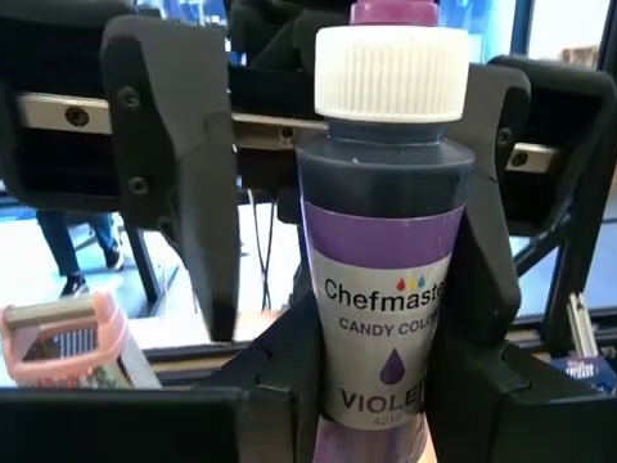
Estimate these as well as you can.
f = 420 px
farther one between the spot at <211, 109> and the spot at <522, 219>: the spot at <522, 219>
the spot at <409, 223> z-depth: 0.069m
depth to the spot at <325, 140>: 0.074m
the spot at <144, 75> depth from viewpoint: 0.103m
